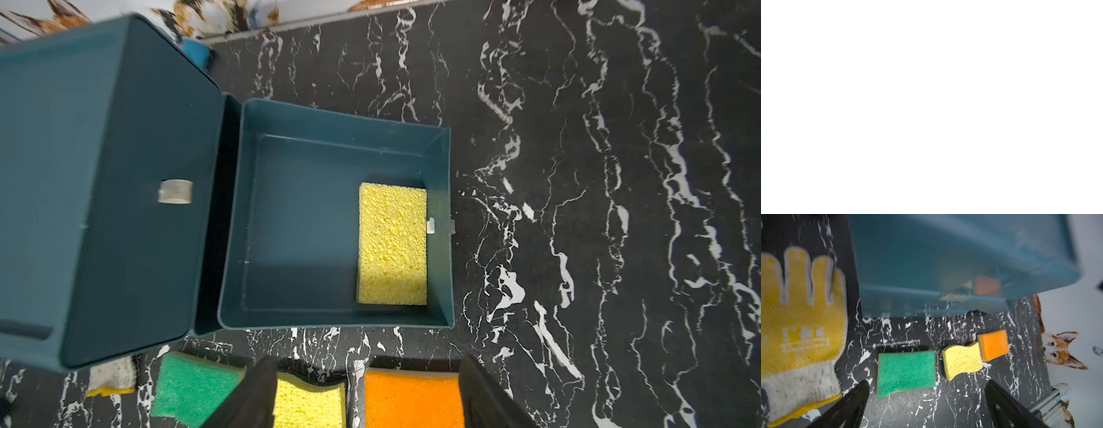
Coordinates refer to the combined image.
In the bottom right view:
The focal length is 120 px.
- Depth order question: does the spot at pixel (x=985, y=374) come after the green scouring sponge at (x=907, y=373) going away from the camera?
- Yes
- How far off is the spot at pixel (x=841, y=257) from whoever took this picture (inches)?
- Roughly 8.8in from the viewpoint.
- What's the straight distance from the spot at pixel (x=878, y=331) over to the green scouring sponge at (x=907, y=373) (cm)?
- The distance is about 9.4cm.
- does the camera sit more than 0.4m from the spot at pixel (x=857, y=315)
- No
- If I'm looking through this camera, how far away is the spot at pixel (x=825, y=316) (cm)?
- It's about 19.3cm away.
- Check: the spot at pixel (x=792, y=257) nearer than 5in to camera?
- No
